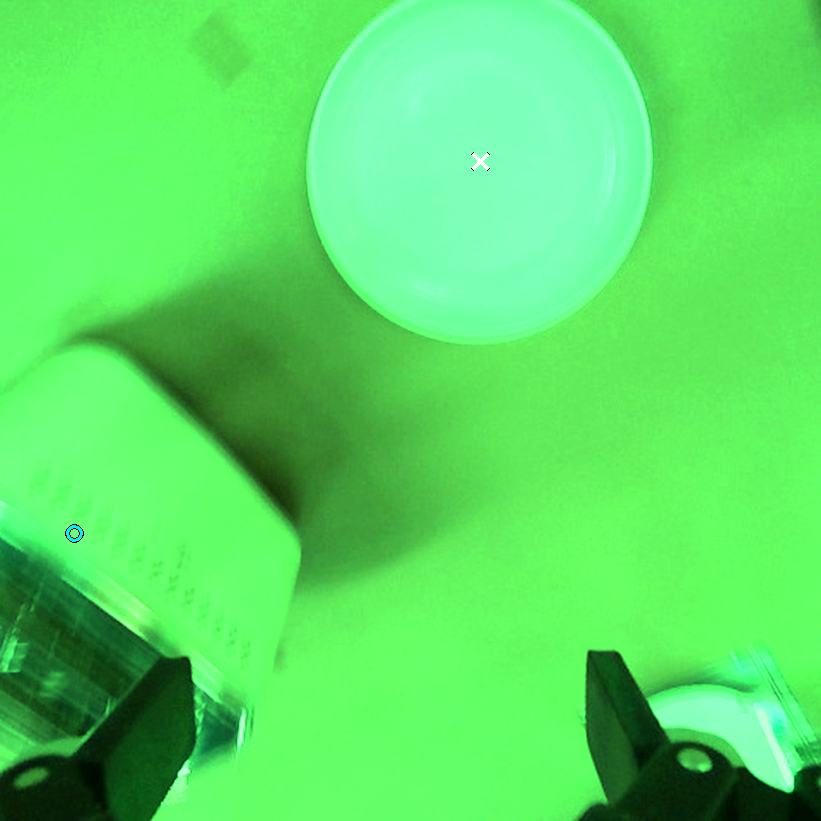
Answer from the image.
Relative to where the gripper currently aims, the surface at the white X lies 3.6 cm to the right and 19.5 cm up.
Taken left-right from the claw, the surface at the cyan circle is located 18.0 cm to the left.
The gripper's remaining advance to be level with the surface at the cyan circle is 18.1 cm.
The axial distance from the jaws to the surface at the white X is 25.1 cm.
